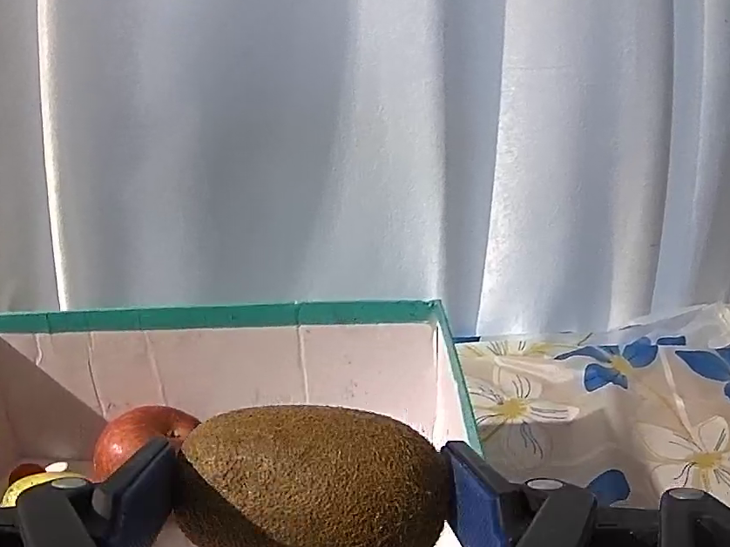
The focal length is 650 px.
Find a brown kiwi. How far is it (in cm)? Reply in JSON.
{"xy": [307, 496], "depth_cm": 11.5}
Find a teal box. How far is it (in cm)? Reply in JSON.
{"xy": [8, 389], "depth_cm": 38.8}
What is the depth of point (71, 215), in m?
0.47
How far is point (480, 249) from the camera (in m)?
0.50
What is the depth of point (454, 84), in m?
0.45
